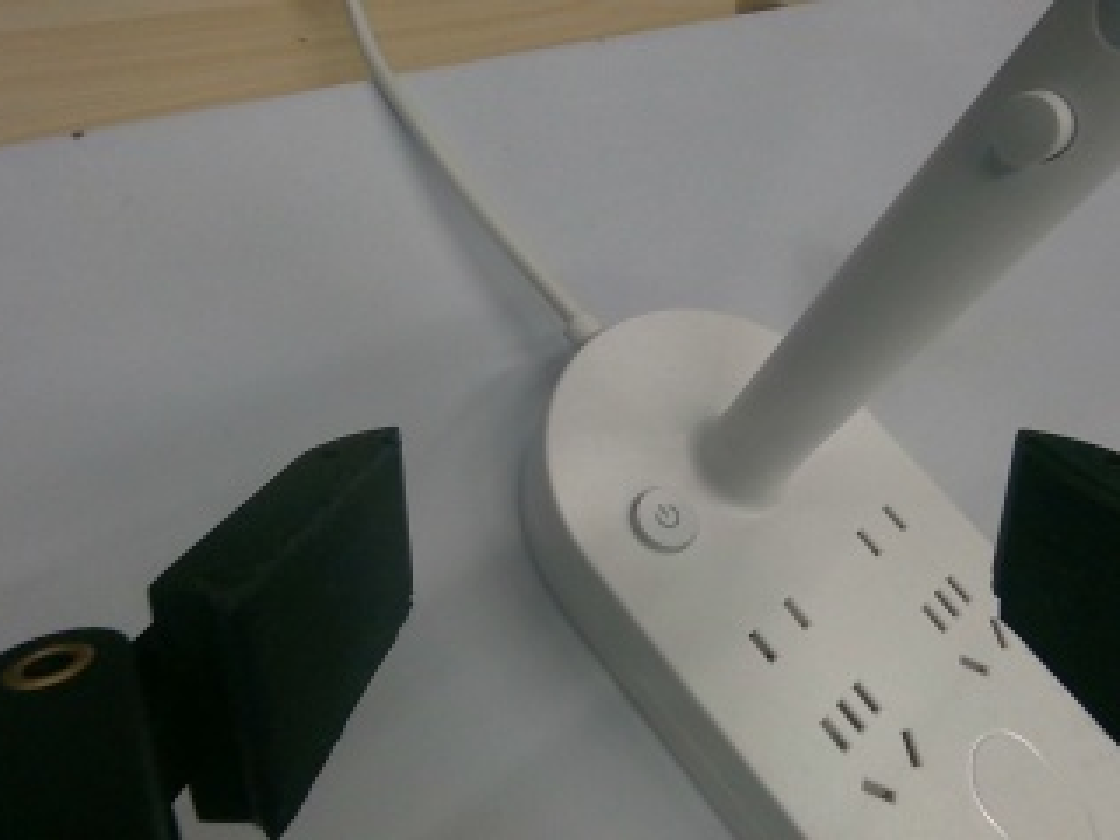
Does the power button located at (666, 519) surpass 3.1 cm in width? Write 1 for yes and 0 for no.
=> 0
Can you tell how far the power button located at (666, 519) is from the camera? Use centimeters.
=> about 17.6 cm
